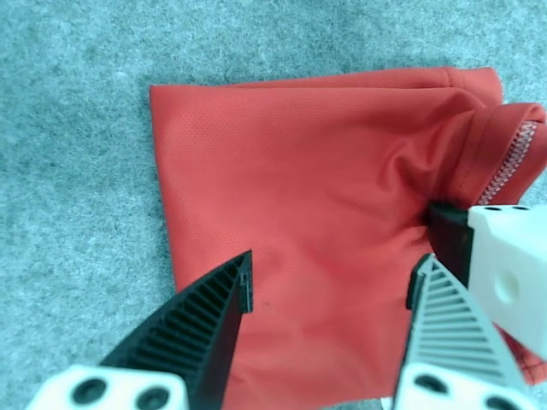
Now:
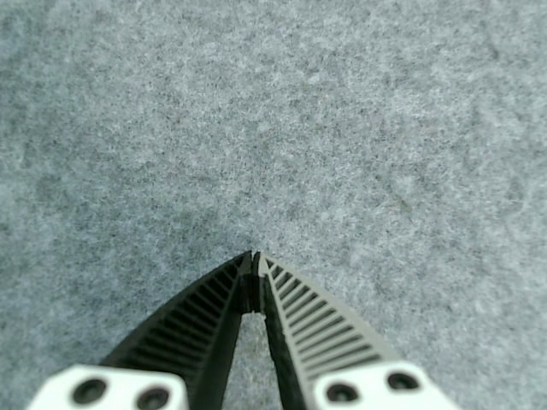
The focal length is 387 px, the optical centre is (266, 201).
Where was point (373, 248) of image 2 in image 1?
out of view
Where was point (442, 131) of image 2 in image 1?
hidden
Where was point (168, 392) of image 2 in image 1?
on the gripper
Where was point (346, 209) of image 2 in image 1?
out of view
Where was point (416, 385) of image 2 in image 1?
on the gripper
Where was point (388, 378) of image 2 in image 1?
on the gripper
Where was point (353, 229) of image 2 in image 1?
out of view
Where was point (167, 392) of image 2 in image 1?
on the gripper
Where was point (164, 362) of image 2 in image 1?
on the gripper
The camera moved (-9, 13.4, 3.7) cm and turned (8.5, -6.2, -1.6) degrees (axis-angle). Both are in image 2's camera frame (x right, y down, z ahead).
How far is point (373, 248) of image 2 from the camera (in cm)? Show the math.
Match in image 1: out of view, so can't triangulate
Depth by eye ≈ 14.6 cm
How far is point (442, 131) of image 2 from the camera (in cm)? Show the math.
Match in image 1: hidden, so can't triangulate
Depth by eye ≈ 15.1 cm
